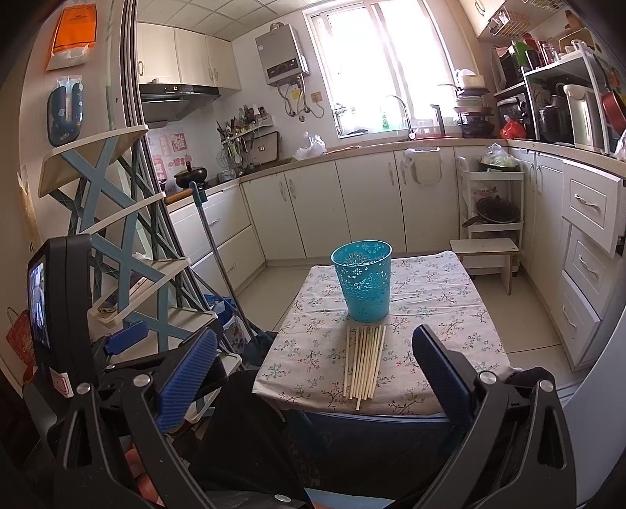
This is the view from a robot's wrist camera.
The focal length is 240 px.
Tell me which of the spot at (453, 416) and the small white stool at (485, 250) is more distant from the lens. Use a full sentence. Between the spot at (453, 416) and the small white stool at (485, 250), the one lying at greater depth is the small white stool at (485, 250).
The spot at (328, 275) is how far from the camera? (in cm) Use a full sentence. The distance from the camera to the spot at (328, 275) is 78.5 cm.
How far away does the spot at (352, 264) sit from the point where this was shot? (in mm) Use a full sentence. Seen from the camera, the spot at (352, 264) lies at a depth of 588 mm.
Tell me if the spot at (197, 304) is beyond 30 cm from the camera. yes
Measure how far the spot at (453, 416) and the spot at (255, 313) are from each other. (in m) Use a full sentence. The direct distance between the spot at (453, 416) and the spot at (255, 313) works out to 1.484 m.
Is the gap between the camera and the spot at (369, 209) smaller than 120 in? yes
